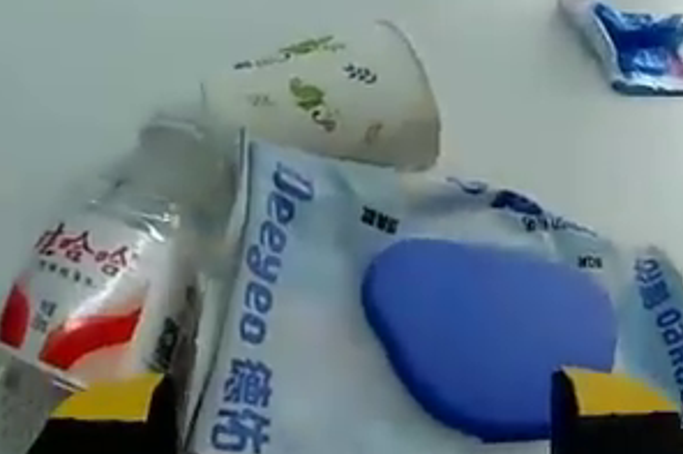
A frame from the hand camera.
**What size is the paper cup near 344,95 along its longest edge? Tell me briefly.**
Looks like 76 millimeters.

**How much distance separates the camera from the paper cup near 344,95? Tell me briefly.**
Depth: 171 millimeters.

